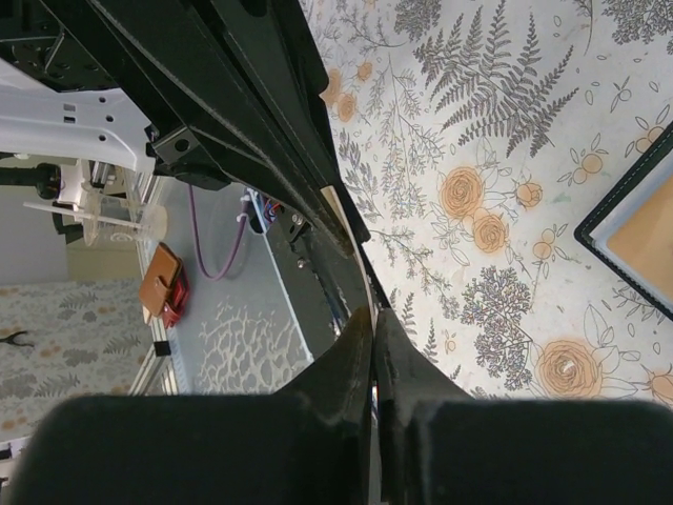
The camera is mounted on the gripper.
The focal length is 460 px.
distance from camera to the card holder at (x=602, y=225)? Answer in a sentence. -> The range from the camera to the card holder at (x=602, y=225) is 23.4 centimeters.
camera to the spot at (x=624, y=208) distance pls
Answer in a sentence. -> Measured from the camera, the spot at (x=624, y=208) is 22.5 centimeters away.
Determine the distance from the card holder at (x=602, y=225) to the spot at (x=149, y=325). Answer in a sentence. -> Between the card holder at (x=602, y=225) and the spot at (x=149, y=325), the distance is 88.2 centimeters.
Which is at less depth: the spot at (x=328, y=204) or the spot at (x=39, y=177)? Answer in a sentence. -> Between the spot at (x=328, y=204) and the spot at (x=39, y=177), the one closer to the camera is the spot at (x=328, y=204).
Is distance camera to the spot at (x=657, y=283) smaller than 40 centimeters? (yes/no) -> yes
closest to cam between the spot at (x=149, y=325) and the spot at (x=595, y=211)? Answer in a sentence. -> Weighing the spot at (x=149, y=325) against the spot at (x=595, y=211) for camera distance, the nearer is the spot at (x=595, y=211).
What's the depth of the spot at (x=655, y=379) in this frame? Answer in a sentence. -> As far as I can tell, the spot at (x=655, y=379) is 22.9 centimeters from the camera.
